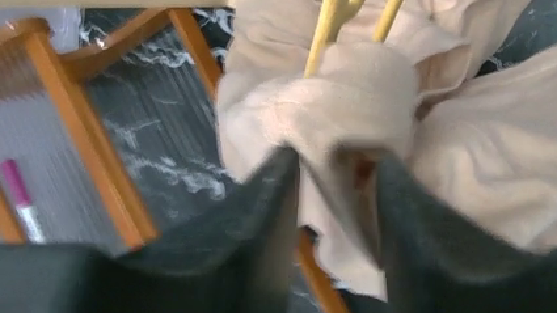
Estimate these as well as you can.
[request] What forward distance along the approach axis separates the fingertips from the pink marker seen at column 26, row 210? Measure in inches. Tell me briefly.
[reply] Approximately 4.5 inches.
[request] In this wrist-cam shot, is the pink marker seen at column 26, row 210 right of the fingers? Write 1 for yes and 0 for no.
[reply] 0
